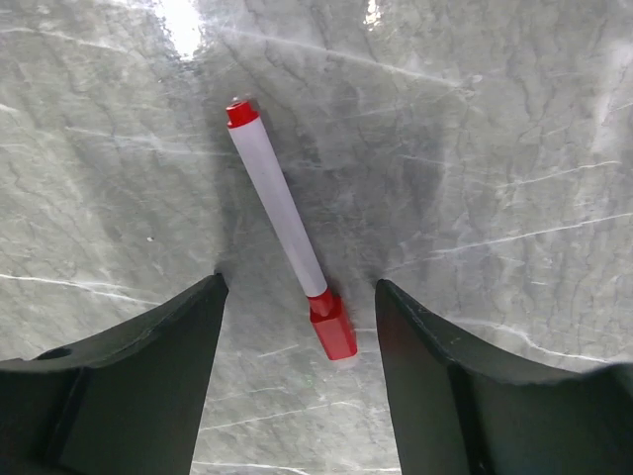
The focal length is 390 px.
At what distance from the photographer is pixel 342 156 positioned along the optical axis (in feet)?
0.405

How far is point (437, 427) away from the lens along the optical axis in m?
0.076

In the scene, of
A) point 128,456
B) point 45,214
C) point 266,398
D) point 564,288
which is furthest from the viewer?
point 266,398

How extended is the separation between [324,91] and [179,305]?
74mm

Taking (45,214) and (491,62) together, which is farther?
(45,214)

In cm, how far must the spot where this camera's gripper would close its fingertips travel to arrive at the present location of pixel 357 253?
2.5

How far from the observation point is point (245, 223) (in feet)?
0.450

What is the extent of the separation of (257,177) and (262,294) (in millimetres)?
54

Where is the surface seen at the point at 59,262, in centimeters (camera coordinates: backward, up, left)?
(-14.7, -0.9, 9.8)

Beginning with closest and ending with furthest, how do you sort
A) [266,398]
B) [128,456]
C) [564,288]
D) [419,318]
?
[128,456], [419,318], [564,288], [266,398]

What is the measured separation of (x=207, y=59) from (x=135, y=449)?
0.322 ft

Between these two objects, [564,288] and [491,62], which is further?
[564,288]

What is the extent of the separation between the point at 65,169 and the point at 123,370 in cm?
8.5

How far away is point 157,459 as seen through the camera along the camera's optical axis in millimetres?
90

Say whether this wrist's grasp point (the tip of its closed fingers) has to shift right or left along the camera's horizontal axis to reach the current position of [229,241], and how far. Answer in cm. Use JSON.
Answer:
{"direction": "left", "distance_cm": 2.5}

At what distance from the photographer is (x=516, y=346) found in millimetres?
174

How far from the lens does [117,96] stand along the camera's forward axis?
0.113 m

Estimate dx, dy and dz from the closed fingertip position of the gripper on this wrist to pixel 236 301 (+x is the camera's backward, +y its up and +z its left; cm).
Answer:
(-0.9, -0.7, 2.6)

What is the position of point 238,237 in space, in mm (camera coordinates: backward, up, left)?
(-141, 1, 28)

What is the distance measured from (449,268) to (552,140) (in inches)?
2.20

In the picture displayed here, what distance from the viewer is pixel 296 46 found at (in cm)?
10.6

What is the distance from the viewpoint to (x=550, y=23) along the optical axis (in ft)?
0.336

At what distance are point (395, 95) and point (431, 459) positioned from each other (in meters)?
0.094

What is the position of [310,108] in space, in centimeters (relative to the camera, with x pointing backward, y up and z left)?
(-11.5, 3.9, 0.2)

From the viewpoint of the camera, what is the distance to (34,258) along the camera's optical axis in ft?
0.478

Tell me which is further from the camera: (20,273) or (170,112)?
(20,273)

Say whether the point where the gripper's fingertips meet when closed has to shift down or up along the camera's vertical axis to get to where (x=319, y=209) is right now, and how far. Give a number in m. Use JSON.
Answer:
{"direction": "up", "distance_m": 0.028}
